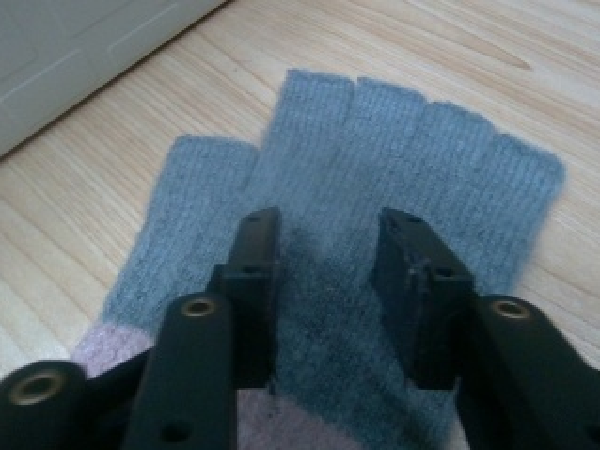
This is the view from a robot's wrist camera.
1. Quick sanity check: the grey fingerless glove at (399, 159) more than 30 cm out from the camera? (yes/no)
no
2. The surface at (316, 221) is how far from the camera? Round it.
around 10 cm
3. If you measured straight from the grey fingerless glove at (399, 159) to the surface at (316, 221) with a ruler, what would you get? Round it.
around 3 cm
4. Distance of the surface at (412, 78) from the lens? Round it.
around 15 cm
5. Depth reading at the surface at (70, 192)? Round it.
around 13 cm
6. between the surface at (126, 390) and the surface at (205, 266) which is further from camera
the surface at (205, 266)
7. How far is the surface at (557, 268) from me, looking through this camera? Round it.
around 12 cm
